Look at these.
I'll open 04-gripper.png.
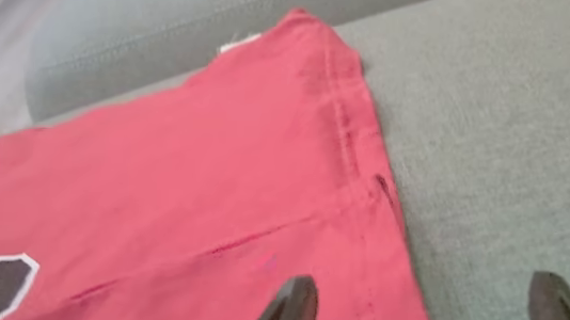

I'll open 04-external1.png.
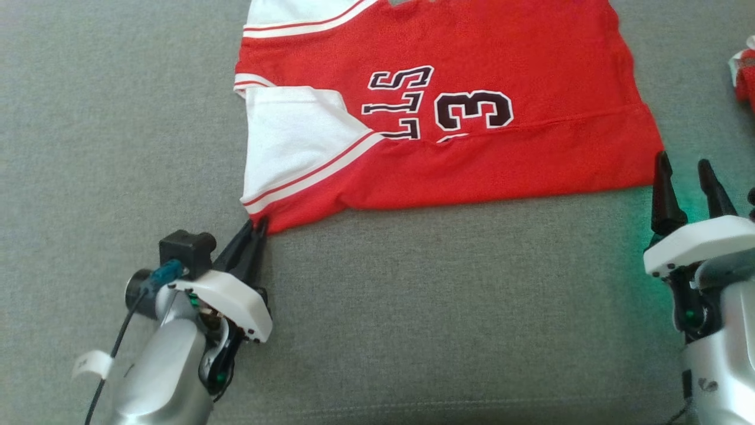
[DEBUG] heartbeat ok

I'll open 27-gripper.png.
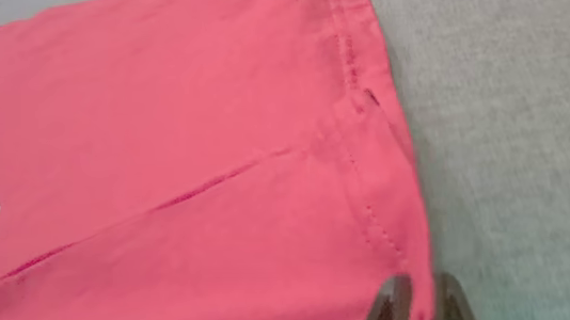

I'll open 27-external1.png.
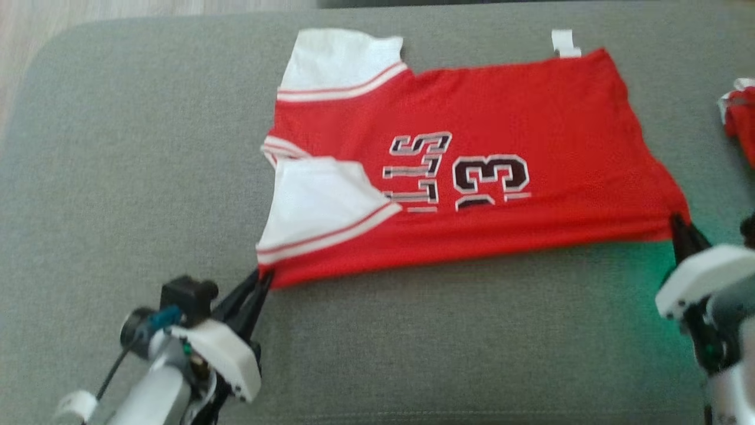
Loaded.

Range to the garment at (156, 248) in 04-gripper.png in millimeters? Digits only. 201
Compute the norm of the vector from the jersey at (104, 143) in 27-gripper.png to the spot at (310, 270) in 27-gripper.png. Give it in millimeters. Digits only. 102
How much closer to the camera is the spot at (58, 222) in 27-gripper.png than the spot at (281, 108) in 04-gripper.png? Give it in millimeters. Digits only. 57
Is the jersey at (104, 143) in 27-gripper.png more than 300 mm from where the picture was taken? No.
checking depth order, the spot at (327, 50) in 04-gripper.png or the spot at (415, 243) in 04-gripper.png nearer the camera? spot at (415, 243) in 04-gripper.png
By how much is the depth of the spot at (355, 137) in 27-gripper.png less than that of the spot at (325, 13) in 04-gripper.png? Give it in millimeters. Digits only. 353
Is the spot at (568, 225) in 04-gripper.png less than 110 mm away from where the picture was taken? No.
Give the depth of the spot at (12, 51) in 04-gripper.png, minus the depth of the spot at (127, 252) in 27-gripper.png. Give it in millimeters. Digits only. 1735
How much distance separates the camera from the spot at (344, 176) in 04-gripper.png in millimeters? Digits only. 191
